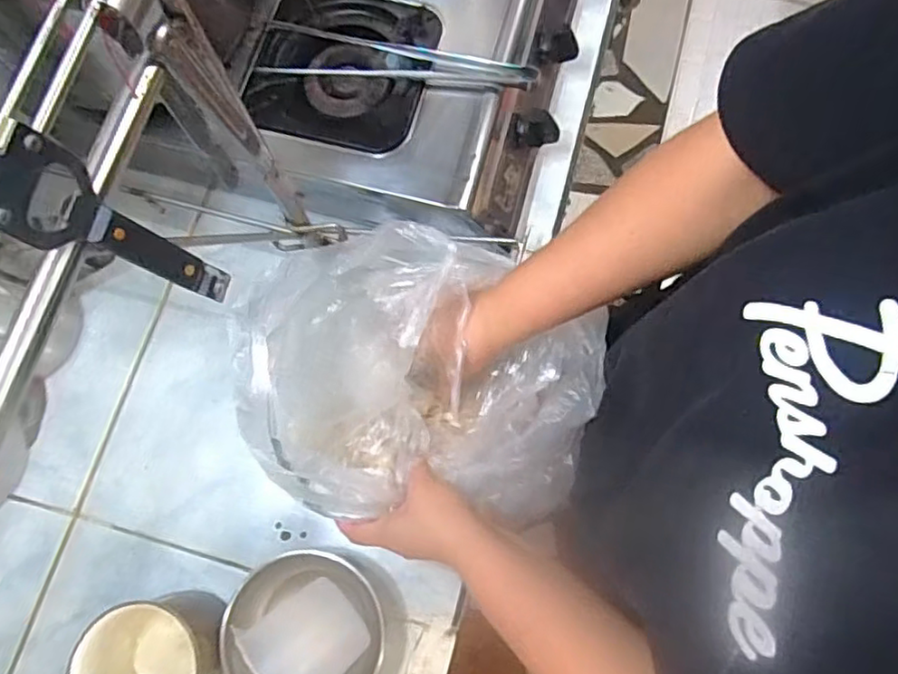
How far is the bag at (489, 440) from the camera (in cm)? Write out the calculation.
Endpoints: (234, 368), (603, 368)
Actual span ≈ 29.9 cm
Apparent span = 603 - 234 = 369 px
Focal length ≈ 630 px
Distance = focal length * actual span / apparent span = 630 * 29.9 / 369 = 51.0 cm
